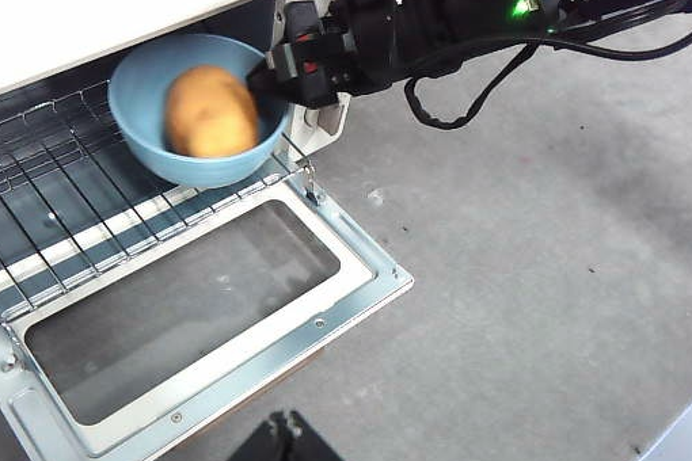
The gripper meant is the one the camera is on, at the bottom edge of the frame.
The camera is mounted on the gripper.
Prompt: How far in front of the tool tip does the orange-tan potato at x=209, y=113 sit along the gripper's axis, ignoring sideways offset? A rough figure will do.
Response: approximately 345 mm

Prompt: Does the end effector need a leftward or rightward shift to align with the orange-tan potato at x=209, y=113?
Response: left

Prompt: how much up/down does the arm need to go, in the tool frame, to face the orange-tan potato at x=209, y=113 straight on
A rough figure will do.
Response: 47 mm up

